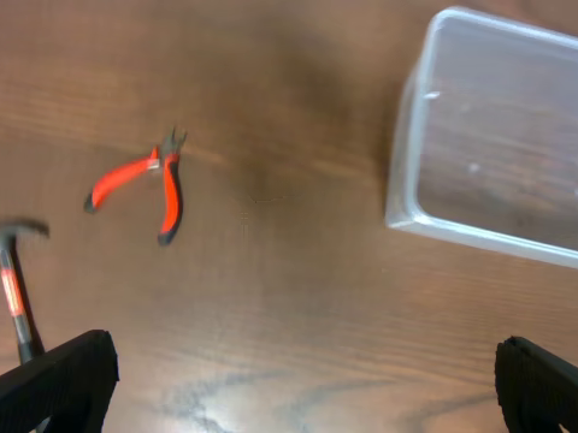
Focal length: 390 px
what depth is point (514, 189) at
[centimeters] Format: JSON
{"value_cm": 39.2}

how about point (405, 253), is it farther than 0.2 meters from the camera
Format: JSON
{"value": true}

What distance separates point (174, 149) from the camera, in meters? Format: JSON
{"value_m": 0.378}

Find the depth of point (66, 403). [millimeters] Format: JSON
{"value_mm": 82}

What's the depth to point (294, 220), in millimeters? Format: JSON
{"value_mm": 374}

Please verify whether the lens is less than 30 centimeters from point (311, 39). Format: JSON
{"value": false}

